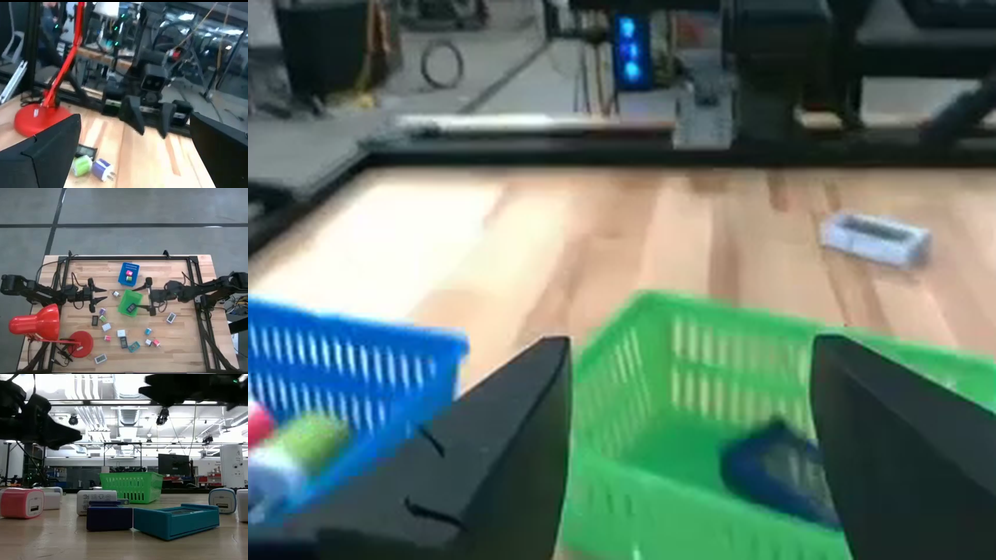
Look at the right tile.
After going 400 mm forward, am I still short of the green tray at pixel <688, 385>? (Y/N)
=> N
